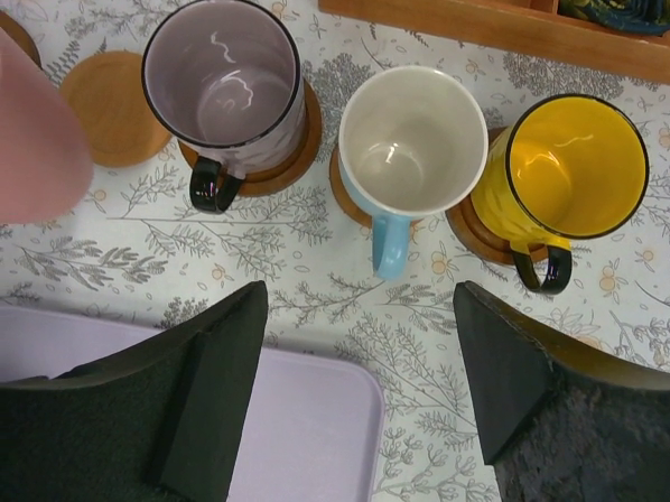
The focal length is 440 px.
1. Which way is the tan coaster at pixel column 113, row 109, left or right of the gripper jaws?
left
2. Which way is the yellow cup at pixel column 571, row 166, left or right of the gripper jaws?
right
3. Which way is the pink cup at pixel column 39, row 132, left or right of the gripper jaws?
left
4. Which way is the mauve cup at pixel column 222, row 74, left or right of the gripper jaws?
left
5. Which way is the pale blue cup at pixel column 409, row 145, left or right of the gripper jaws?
right
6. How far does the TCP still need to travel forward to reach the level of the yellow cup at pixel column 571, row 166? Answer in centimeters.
17.1 cm
